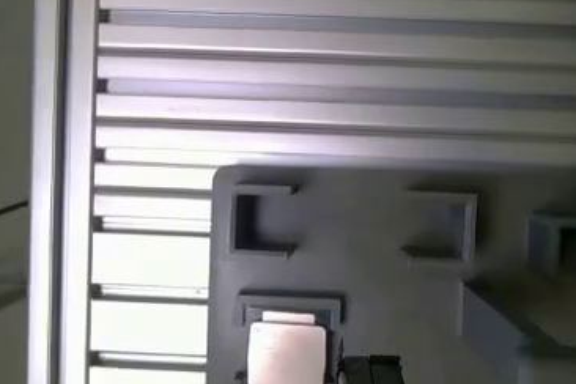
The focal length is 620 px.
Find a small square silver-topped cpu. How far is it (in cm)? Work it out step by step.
Location: (285, 358)
Opposite edges: (247, 360), (324, 362)
Apparent span = √((324 − 247)² + (362 − 360)²) = 77 px
Actual span ≈ 4.2 cm
Distance from the camera = focal length × actual span / apparent span = 620 × 4.2 / 77 = 33.8 cm
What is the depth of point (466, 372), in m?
0.353
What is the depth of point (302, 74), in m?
0.354
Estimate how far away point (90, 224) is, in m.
0.359
